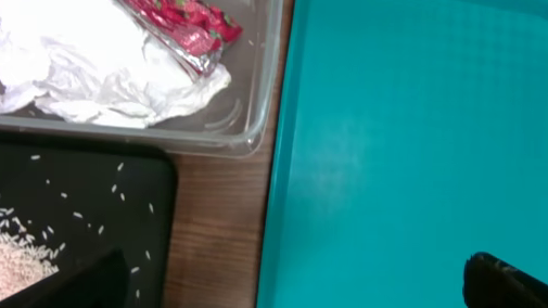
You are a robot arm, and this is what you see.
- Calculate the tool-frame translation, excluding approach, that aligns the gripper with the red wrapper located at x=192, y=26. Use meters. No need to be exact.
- Left by 0.09 meters, then up by 0.03 meters
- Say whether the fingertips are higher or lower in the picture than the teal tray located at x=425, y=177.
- Lower
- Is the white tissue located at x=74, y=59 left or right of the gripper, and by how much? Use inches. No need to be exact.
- Left by 7 inches
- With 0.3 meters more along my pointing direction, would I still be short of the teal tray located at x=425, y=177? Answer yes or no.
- No
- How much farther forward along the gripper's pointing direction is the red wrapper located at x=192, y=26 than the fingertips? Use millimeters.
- Approximately 227 millimeters
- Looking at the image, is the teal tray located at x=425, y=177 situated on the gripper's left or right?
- Right
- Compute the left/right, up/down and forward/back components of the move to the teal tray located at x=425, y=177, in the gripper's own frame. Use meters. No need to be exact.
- Right by 0.12 meters, then down by 0.11 meters, then forward by 0.22 meters
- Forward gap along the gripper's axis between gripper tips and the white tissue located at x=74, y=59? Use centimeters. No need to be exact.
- Approximately 21 centimeters
